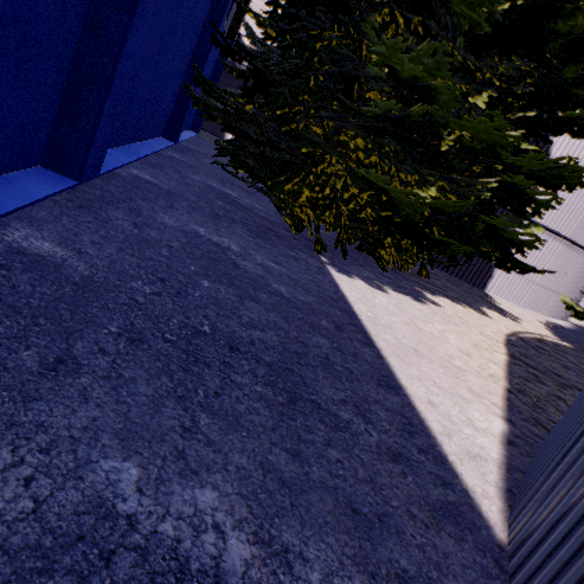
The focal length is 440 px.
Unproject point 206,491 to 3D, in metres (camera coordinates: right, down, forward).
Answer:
(-0.41, 0.94, 2.12)

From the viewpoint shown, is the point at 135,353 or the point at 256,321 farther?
the point at 256,321

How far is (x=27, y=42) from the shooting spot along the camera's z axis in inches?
151

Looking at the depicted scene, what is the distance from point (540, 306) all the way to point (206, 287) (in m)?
16.6

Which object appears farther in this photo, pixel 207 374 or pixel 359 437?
pixel 359 437

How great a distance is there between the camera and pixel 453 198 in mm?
10831

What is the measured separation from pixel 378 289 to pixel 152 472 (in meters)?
6.56

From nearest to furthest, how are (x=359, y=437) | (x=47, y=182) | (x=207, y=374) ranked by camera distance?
1. (x=207, y=374)
2. (x=359, y=437)
3. (x=47, y=182)

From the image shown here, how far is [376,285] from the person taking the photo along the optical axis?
27.6 feet

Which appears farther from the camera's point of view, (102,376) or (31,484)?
(102,376)

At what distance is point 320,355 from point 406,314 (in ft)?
11.6

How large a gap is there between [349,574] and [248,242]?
17.4 ft

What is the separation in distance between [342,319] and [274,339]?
1715mm

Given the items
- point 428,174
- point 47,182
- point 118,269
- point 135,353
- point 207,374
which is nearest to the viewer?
point 135,353

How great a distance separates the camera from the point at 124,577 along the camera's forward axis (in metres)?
1.58

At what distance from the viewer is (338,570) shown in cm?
210

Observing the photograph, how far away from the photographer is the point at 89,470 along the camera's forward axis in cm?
190

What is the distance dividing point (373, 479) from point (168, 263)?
112 inches

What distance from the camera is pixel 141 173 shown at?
26.2ft

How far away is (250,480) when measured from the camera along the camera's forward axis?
2.33 metres

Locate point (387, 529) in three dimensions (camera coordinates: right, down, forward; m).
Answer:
(0.50, 1.28, 2.51)

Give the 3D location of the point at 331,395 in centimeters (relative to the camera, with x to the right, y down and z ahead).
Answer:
(30, 82, 360)

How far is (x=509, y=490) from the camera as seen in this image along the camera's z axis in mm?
3604
